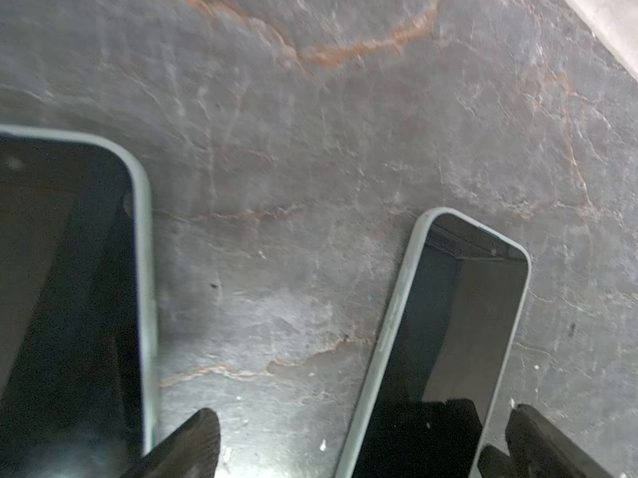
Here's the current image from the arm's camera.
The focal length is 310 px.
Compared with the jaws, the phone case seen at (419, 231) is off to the right.
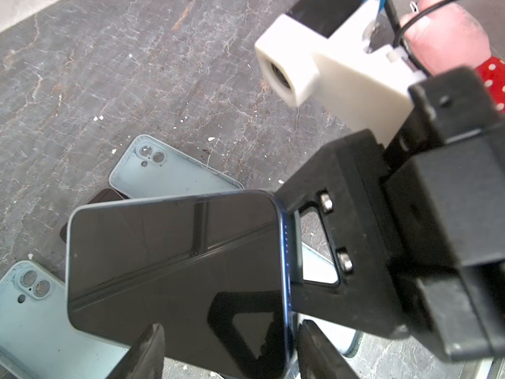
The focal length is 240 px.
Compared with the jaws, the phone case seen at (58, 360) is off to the left.
